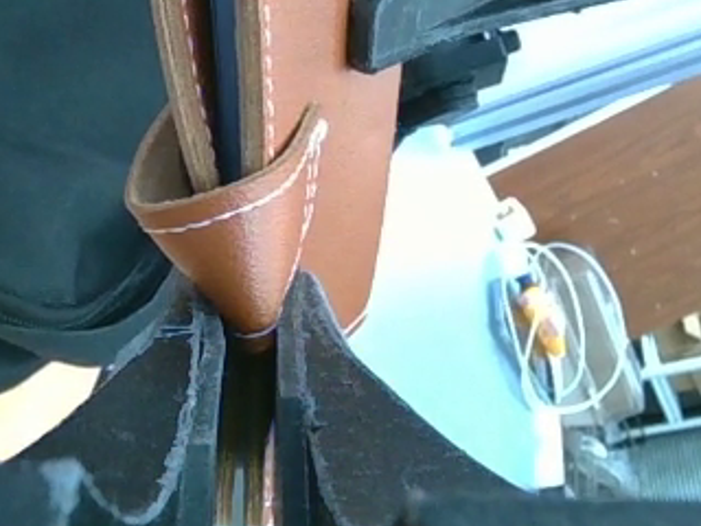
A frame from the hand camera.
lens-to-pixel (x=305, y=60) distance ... 130 mm
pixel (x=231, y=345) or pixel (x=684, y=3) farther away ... Pixel (x=684, y=3)
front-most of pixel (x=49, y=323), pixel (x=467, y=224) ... Pixel (x=49, y=323)
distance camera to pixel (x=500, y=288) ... 955 mm
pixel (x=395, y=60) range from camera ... 163 mm
